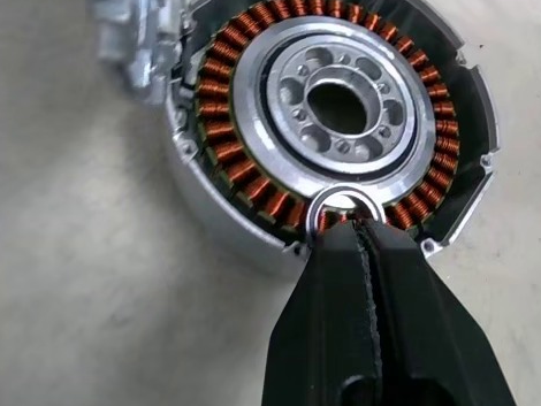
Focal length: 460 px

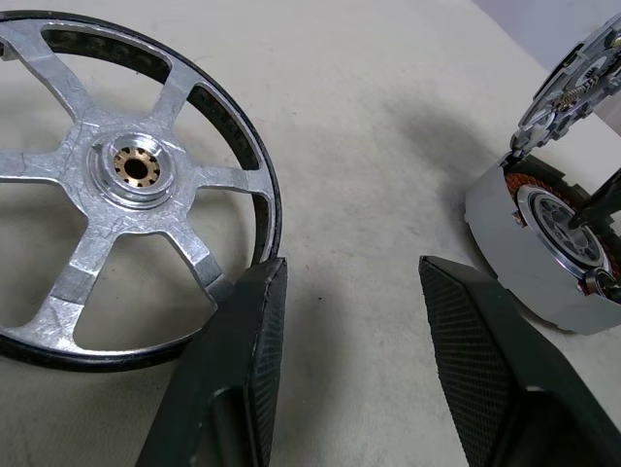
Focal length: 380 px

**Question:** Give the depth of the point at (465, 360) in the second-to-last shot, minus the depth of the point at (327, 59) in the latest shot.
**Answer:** -17.0 centimeters

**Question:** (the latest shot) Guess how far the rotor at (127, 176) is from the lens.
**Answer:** 8.6 centimeters

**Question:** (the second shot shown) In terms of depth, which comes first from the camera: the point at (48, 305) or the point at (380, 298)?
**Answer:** the point at (48, 305)

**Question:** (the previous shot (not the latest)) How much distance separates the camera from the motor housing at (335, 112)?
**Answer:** 13.5 centimeters

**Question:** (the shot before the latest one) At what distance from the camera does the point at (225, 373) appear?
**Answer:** 11.3 centimeters

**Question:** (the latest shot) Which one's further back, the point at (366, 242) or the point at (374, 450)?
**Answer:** the point at (366, 242)

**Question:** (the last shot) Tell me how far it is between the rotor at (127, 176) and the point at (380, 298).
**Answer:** 9.0 centimeters

